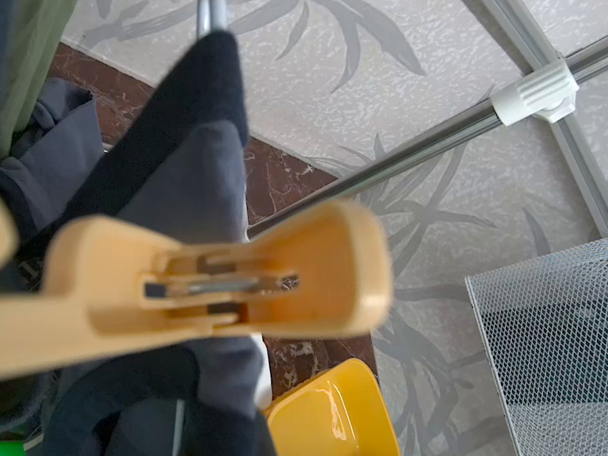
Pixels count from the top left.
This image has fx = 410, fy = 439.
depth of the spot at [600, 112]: 69.8 cm.
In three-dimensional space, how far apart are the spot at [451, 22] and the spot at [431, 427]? 60.3 cm.
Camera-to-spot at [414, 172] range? 87.6 cm.
